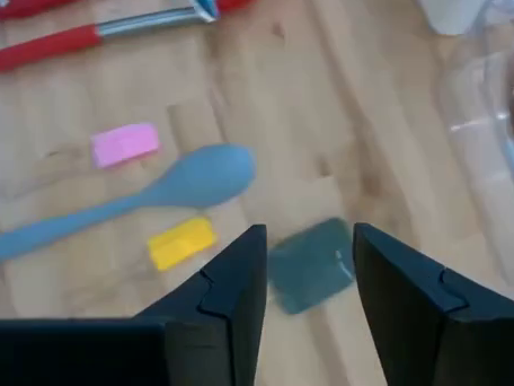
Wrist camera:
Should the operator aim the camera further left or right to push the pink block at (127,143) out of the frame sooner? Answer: Right
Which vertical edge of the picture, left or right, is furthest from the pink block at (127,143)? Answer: Right
